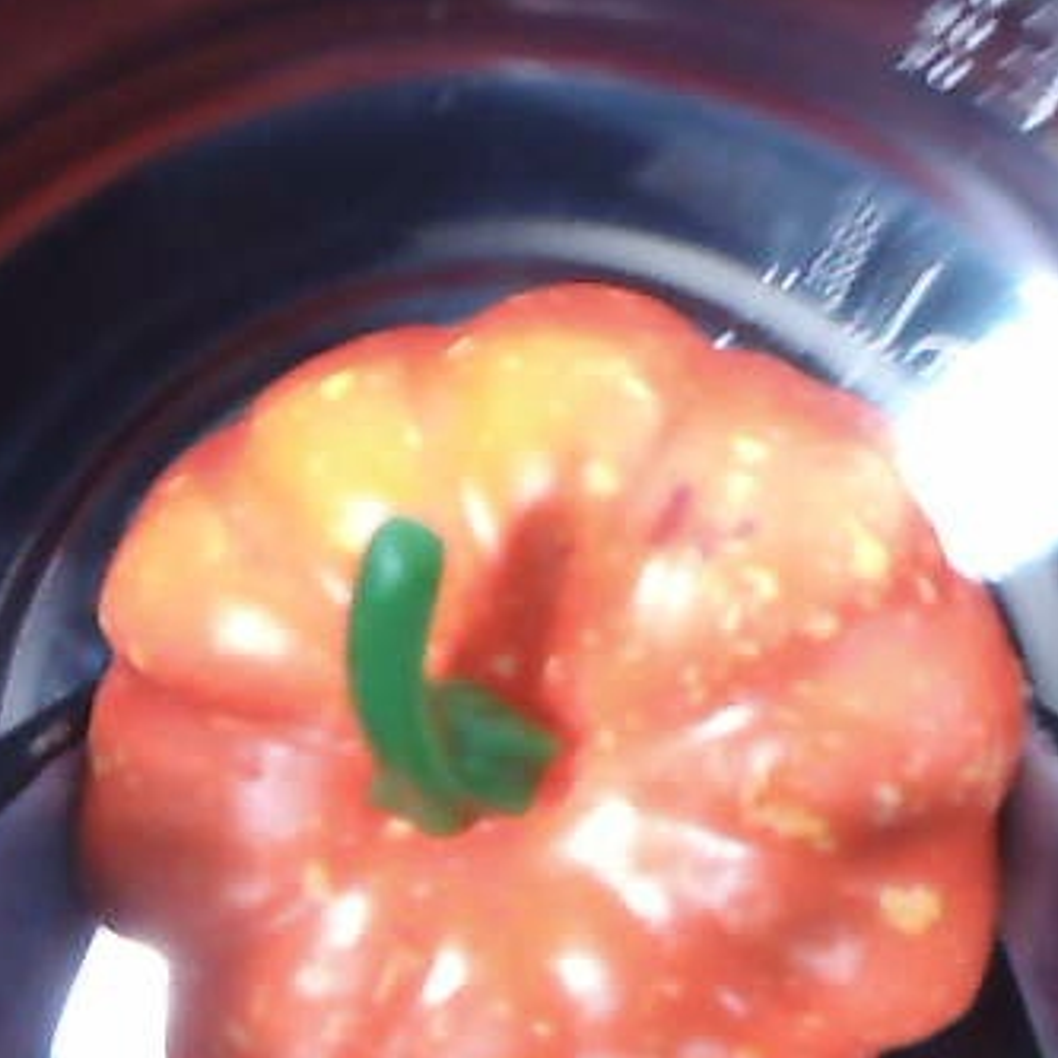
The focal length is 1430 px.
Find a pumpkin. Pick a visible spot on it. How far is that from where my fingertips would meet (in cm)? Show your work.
Where the fingertips would meet: pixel (548, 723), depth ≈ 13.4 cm
Pumpkin: pixel (589, 770), depth ≈ 11.0 cm
Ahead = object depth - fingertip depth = 11.0 - 13.4 = -2.4 cm
Right of the fingertips ≈ 0.3 cm
Down from the fingertips ≈ -0.1 cm
Distance = √(ahead² + right² + down²) = √((-2.4)² + 0.3² + (-0.1)²) = 2.4 cm
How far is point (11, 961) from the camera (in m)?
0.110
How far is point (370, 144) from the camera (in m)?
0.173
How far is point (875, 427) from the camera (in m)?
0.122
